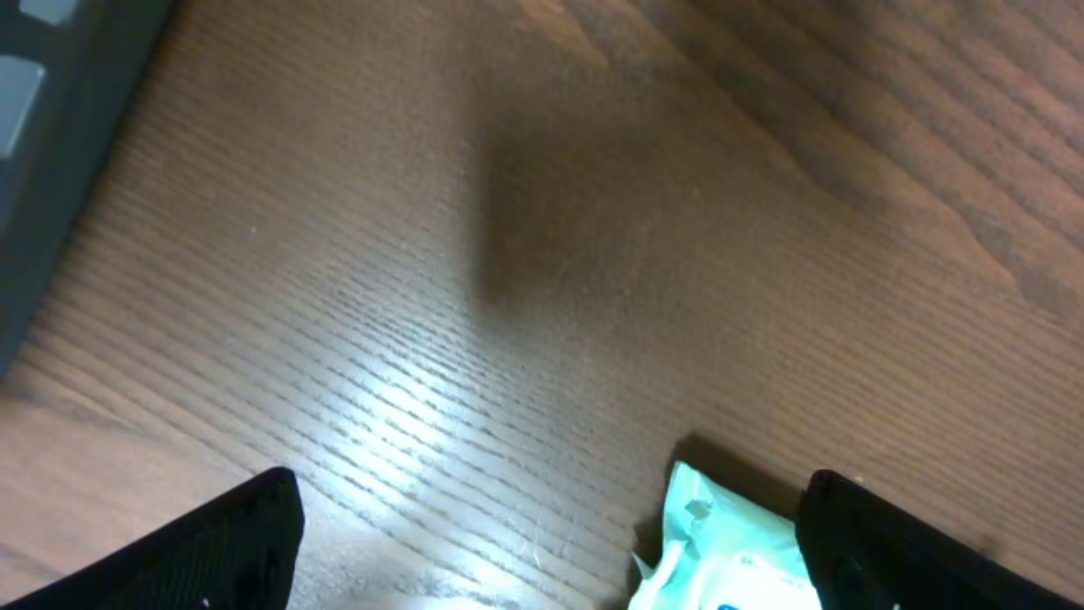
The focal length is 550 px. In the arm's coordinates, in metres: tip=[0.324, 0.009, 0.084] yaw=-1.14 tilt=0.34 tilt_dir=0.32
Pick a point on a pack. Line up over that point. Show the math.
Pack: pixel (729, 551)
Spot straight below the gripper: (532, 371)
Offset right in the image ≈ 0.065 m
Offset up in the image ≈ -0.056 m
Image right, in the arm's axes = (cos(yaw), sin(yaw)) = (cos(-1.14), sin(-1.14)) = (0.418, -0.909)
Image up, in the arm's axes = (-sin(yaw), cos(yaw)) = (0.909, 0.418)
Move = offset right · image right + offset up · image up = 0.065 · (0.418, -0.909) + (-0.056) · (0.909, 0.418) = (-0.024, -0.082) m
Target = tip + move = (0.324, 0.009) + (-0.024, -0.082) = (0.300, -0.073) m
Distance to move = √((-0.024)² + (-0.082)²) = 0.085 m
Lined up before moving (within 0.02 m)? 0.085 ≥ 0.02, so no
